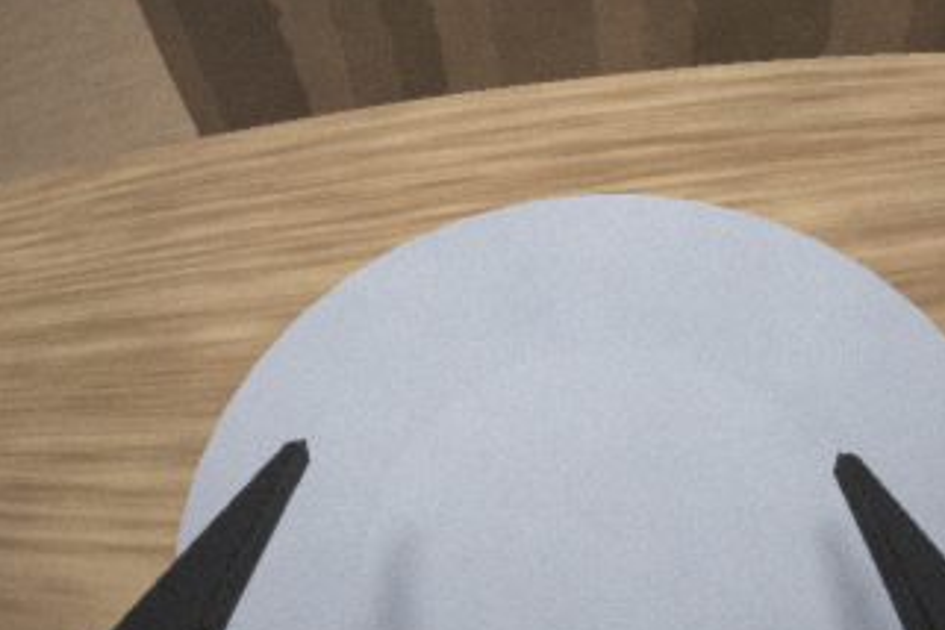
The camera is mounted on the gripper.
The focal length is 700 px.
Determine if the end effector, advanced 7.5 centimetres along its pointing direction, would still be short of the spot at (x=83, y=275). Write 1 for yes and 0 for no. 1
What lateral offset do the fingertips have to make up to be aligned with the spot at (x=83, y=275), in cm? 17.1 centimetres to the left
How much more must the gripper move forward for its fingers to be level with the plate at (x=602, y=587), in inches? ~0.4 inches
